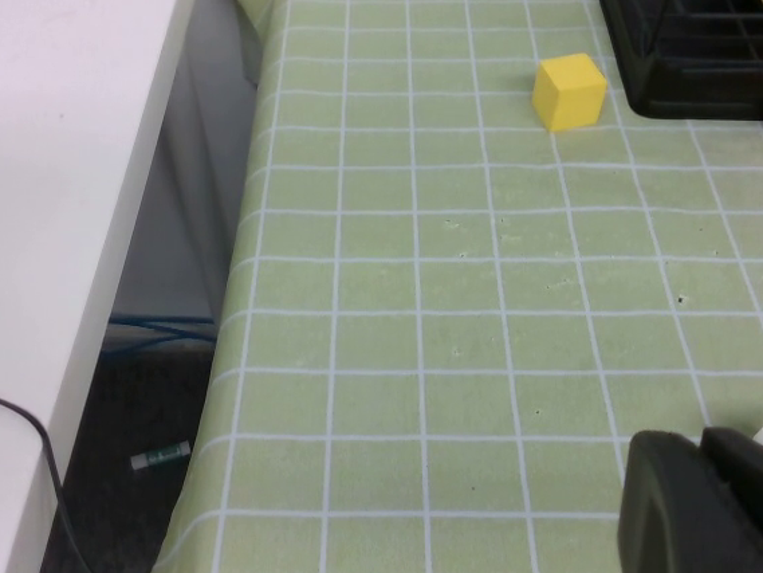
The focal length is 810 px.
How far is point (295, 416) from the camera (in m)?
0.434
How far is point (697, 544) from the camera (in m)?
0.081
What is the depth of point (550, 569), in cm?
37.6
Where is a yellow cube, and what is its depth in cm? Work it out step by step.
Location: (569, 95)
Edge pixels: (533, 98), (604, 86)
Size in the image = √((604 − 533)² + (98 − 86)²) = 72 px
Actual size ≈ 5.2 cm
Depth = focal length × actual size ÷ size in the image = 810 × 5.2 ÷ 72 = 58.5 cm
